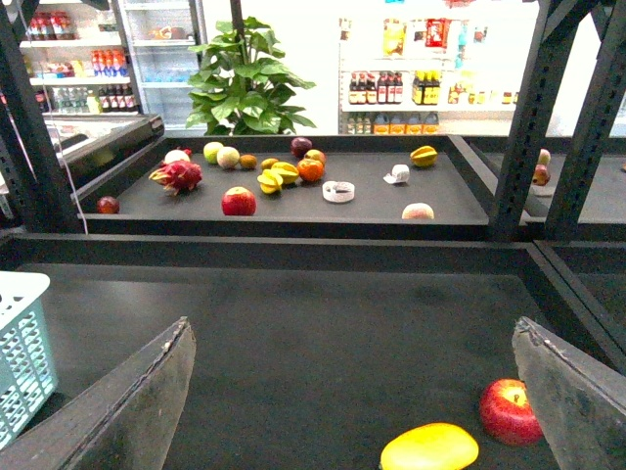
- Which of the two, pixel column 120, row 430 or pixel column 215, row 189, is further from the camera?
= pixel column 215, row 189
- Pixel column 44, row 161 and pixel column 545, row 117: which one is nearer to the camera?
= pixel column 545, row 117
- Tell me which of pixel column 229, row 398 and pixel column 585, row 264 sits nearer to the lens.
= pixel column 229, row 398
